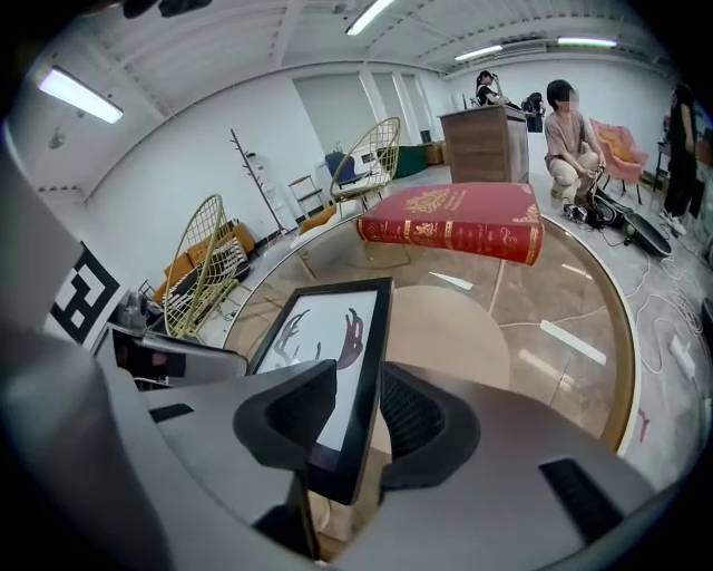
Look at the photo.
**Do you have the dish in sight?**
No

**Where in the image can you see a red book?**
column 452, row 221

